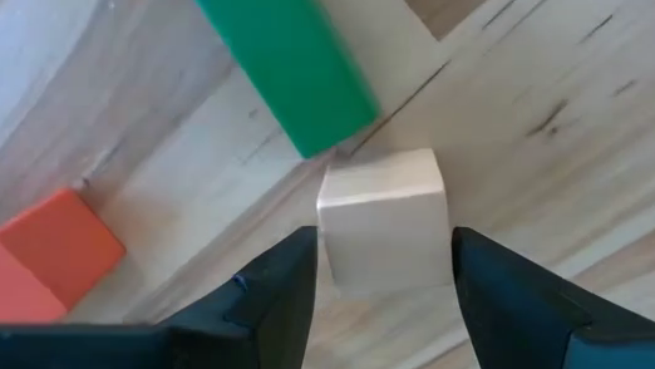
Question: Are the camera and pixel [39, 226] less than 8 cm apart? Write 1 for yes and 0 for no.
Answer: 0

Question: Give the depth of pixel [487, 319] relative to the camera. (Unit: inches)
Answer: 3.3 in.

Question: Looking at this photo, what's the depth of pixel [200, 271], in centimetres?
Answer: 14.4 cm.

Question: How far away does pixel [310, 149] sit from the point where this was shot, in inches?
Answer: 4.3 in.

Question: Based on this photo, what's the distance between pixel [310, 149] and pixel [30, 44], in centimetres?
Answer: 8.5 cm.

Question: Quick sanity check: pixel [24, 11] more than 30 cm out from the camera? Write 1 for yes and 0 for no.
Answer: 0

